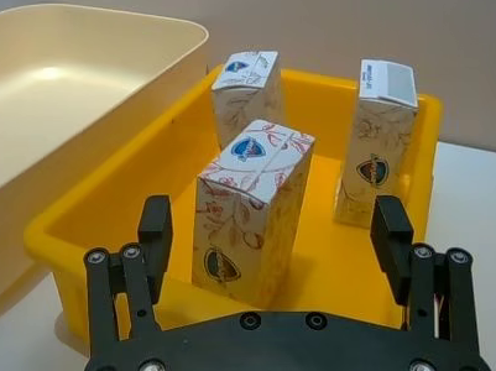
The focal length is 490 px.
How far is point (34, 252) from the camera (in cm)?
22.1
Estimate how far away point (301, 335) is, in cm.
11.6
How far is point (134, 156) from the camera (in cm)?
29.7
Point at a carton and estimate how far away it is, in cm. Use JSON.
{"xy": [385, 113], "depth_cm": 28.7}
